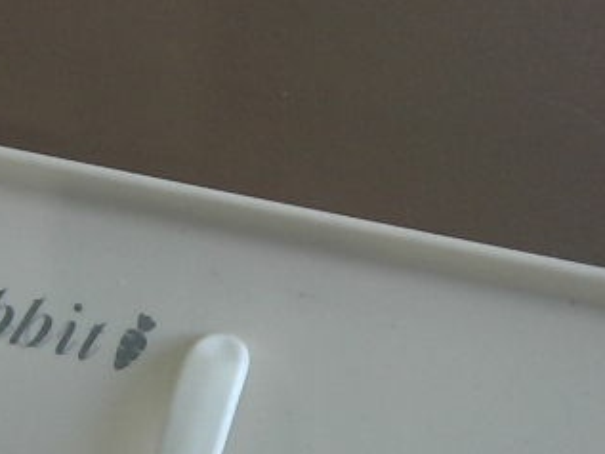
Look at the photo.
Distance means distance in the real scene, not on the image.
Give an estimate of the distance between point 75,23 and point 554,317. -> Around 5.9 inches.
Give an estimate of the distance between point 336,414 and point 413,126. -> Around 3.1 inches.
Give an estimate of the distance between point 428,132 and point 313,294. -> Around 2.1 inches.
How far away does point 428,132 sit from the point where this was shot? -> 9.2 inches from the camera.
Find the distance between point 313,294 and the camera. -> 9.2 inches.
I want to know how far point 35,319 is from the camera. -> I'd estimate 9.5 inches.
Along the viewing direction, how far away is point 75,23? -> The camera is 9.6 inches from point 75,23.
